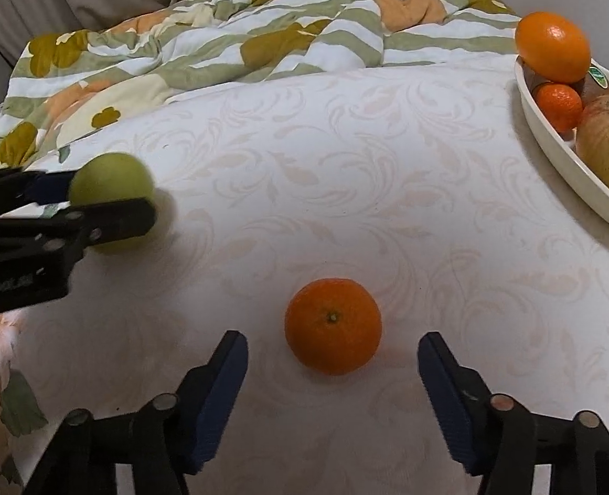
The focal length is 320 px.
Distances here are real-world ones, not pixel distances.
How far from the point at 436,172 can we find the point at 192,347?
157mm

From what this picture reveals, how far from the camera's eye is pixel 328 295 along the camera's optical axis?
113mm

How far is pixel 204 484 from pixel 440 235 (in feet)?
0.54

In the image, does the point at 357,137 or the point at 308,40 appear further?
the point at 308,40

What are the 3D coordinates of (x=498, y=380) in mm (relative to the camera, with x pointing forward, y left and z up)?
(113, -83, -58)

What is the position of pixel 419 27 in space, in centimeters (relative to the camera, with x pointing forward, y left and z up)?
(59.3, -25.8, 52.5)

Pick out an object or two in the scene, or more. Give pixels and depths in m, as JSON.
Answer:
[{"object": "scroll-printed tablecloth", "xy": [383, 193], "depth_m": 0.164}, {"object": "glossy plastic-looking dish", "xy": [560, 160], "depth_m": 0.134}]

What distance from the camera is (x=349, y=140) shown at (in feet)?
0.61

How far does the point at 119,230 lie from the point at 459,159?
185 millimetres

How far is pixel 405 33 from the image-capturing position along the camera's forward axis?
1.918 feet

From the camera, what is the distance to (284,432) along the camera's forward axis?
118 millimetres

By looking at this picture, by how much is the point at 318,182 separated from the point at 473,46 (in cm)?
65.7

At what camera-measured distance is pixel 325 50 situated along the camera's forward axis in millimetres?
435

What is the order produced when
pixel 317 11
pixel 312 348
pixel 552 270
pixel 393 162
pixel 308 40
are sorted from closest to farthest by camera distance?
pixel 312 348, pixel 552 270, pixel 393 162, pixel 308 40, pixel 317 11

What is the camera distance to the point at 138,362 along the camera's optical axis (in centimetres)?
13.9

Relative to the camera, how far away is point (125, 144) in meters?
0.22

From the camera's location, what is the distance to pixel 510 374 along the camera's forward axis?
0.11 m

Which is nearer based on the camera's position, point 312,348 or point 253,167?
point 312,348
